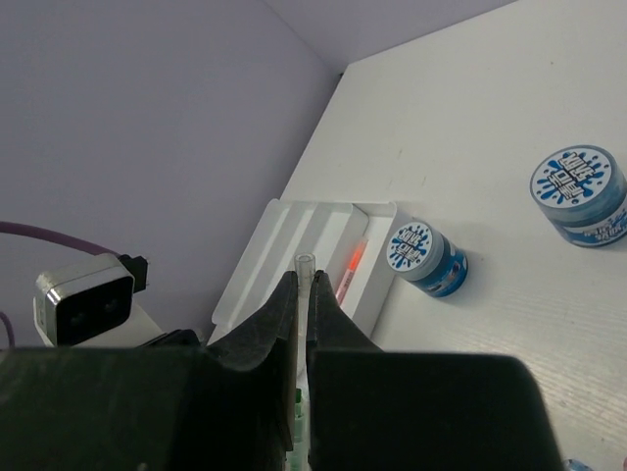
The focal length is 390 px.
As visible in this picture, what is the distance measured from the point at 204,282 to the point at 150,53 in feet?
1.460

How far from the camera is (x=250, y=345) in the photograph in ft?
0.257

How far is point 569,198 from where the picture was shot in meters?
0.306

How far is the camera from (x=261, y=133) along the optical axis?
836mm

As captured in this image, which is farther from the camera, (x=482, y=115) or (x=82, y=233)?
(x=82, y=233)

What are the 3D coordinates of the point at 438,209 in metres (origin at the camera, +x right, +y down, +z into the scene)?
(0.149, -0.030, 0.492)

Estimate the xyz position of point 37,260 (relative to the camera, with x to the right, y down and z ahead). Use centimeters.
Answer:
(-46.4, 4.5, 61.9)

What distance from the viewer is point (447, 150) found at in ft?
1.742

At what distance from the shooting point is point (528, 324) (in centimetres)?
35.0

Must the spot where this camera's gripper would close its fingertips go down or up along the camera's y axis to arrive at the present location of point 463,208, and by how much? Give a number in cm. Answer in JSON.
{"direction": "up", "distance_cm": 4.8}

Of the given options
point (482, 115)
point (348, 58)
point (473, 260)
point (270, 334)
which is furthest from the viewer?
point (348, 58)

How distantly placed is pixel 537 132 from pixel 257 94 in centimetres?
57.6

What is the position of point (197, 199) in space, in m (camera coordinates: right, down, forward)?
(-0.250, -0.066, 0.769)

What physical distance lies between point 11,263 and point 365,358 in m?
0.754

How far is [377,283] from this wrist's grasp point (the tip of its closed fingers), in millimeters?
336

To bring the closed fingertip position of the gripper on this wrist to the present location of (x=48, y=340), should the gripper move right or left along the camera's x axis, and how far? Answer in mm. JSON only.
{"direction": "left", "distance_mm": 142}

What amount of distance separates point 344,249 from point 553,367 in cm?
29.7

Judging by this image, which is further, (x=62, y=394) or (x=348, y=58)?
(x=348, y=58)

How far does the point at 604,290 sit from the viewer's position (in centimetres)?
31.9

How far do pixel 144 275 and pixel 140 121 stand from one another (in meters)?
0.568

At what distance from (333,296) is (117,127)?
70.1 centimetres

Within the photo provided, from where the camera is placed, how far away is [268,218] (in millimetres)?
775

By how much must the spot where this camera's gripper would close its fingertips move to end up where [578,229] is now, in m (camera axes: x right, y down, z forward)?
(0.222, -0.022, 0.171)

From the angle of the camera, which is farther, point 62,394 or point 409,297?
point 409,297

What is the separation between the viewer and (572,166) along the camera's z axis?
0.316 metres

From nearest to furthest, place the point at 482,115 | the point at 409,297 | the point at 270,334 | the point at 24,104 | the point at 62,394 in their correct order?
the point at 62,394 → the point at 270,334 → the point at 409,297 → the point at 482,115 → the point at 24,104

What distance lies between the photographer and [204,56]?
752mm
